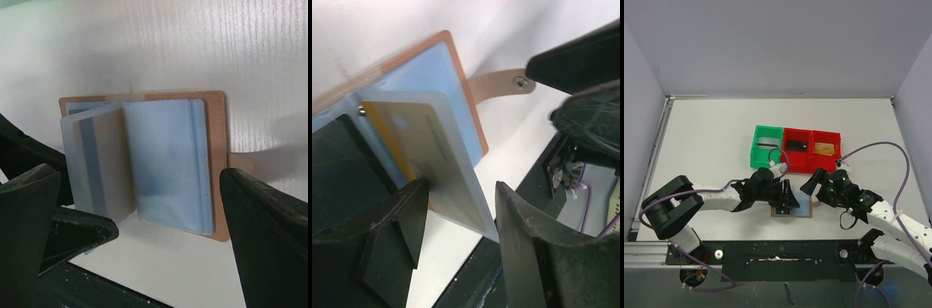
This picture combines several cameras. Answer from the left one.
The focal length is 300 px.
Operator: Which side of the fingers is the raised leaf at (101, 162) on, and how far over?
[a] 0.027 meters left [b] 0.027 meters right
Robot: a
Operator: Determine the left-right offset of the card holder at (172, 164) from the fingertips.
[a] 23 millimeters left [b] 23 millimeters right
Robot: b
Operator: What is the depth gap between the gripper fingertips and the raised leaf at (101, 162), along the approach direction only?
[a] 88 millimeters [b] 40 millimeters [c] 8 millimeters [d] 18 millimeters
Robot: b
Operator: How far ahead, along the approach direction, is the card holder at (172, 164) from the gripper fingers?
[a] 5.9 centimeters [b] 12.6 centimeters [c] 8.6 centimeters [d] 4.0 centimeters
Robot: d
